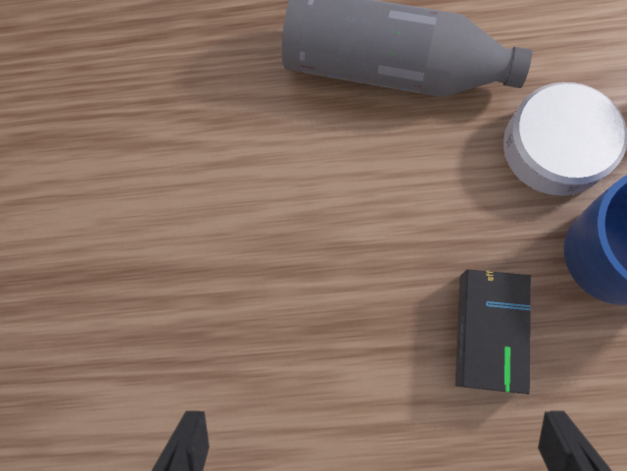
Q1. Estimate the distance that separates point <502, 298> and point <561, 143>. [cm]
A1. 13

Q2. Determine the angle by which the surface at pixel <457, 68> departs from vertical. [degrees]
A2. 37

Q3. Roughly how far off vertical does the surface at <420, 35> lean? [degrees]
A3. 76

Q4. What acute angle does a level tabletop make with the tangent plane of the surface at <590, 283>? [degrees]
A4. 85

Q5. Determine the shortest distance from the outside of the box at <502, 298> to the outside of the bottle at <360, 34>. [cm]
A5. 14

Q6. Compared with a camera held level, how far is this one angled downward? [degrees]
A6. 75

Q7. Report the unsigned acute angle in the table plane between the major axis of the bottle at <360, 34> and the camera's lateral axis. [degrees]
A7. 14

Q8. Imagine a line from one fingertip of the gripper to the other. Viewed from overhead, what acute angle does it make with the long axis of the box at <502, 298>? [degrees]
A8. 84

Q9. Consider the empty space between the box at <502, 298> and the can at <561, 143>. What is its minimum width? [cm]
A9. 7

